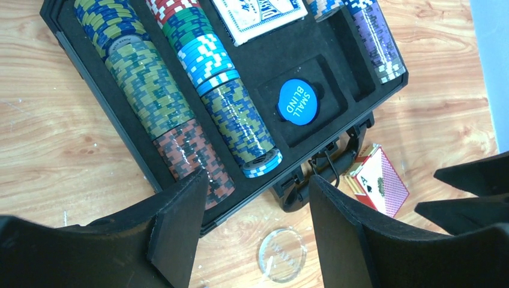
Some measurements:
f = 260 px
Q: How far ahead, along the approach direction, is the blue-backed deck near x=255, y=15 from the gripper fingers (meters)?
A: Approx. 0.163 meters
